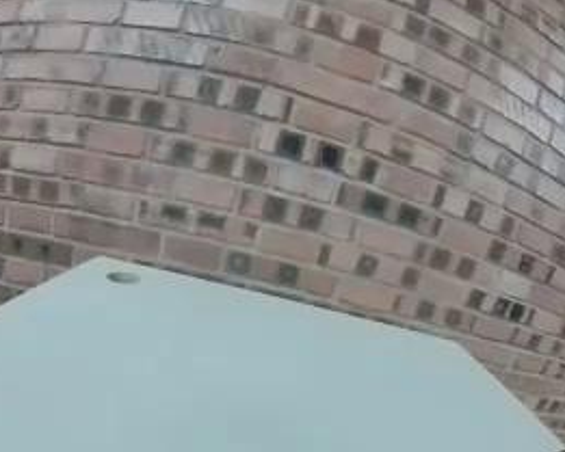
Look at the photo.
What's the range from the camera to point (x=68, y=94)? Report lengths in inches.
23
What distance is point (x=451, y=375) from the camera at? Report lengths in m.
0.46
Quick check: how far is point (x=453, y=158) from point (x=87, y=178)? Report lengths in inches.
28
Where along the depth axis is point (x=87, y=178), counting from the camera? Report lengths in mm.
598
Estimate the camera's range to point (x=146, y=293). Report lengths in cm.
48
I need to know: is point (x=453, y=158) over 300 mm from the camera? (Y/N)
Y
